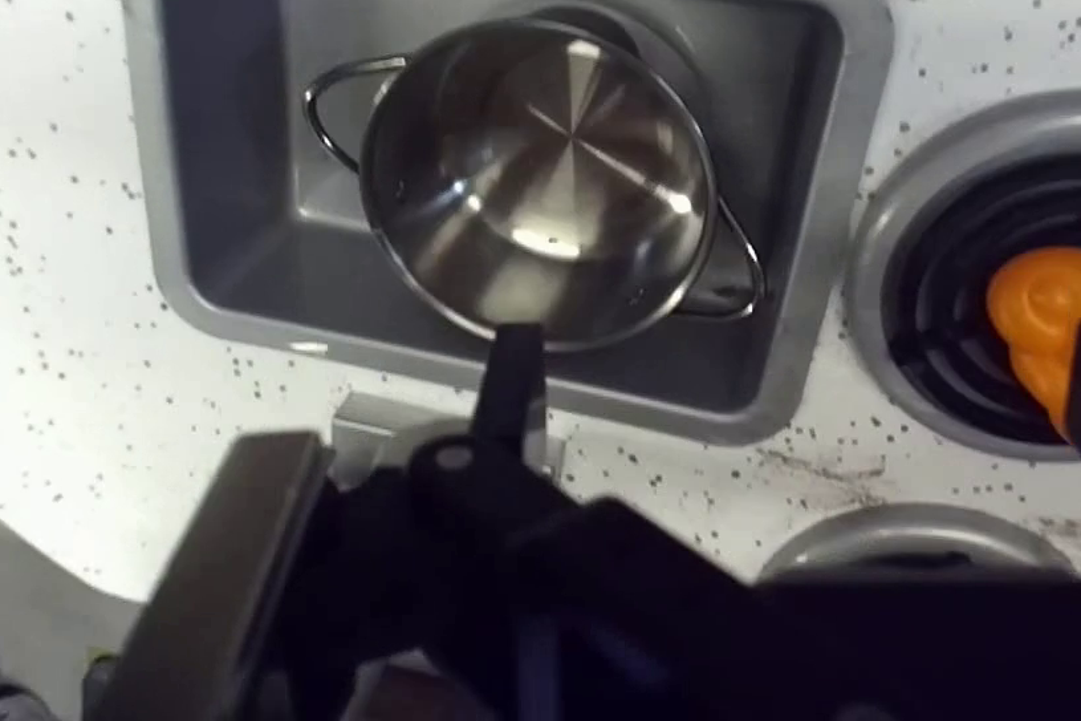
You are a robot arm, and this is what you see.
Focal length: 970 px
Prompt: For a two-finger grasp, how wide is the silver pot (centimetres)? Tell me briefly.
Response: 12.8 cm wide.

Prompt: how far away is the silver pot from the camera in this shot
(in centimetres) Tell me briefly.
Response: Looks like 39.3 cm.

